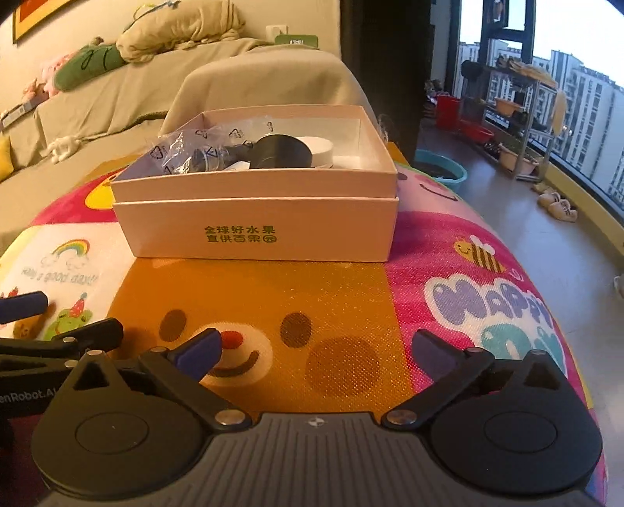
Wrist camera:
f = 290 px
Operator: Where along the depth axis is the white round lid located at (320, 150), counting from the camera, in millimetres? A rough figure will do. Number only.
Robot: 259
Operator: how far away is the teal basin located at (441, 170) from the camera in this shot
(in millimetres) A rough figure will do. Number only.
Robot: 1373
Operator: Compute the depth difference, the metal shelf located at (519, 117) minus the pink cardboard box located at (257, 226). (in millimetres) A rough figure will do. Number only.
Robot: 1280
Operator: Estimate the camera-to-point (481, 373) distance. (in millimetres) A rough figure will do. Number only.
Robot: 71
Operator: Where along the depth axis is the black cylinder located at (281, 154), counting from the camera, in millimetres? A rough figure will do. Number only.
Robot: 204
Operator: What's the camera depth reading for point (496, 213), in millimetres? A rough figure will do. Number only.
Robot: 1324
